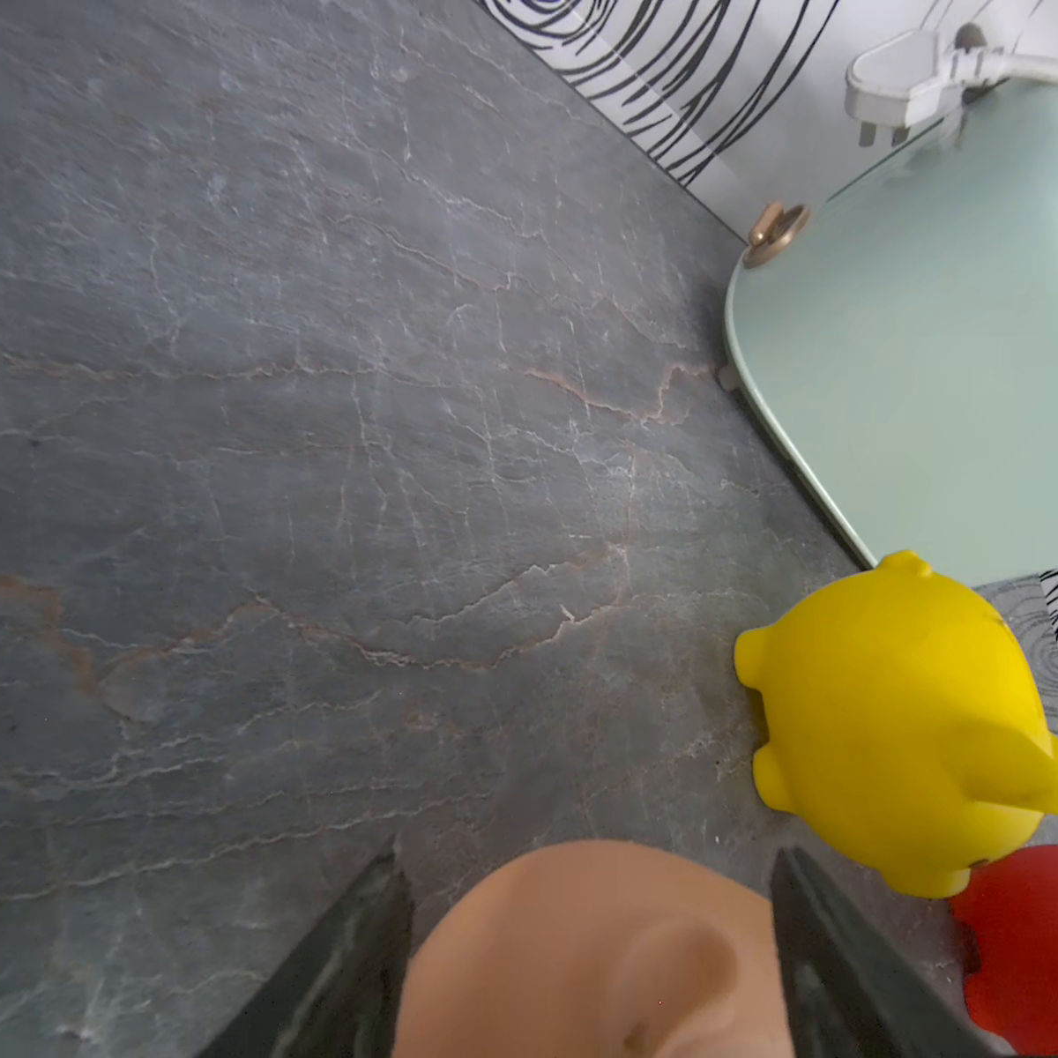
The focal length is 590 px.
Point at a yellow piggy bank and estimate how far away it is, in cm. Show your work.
Position in the image: (914, 755)
Edges: (780, 809), (1021, 652)
Size in pixels = √((1021 − 780)² + (809 − 652)²) = 288 px
Real size ≈ 11.0 cm
Depth = focal length × real size / size in pixels = 590 × 11.0 / 288 = 22.5 cm
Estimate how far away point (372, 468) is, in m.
0.18
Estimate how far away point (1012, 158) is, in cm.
22.5
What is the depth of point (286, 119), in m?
0.20
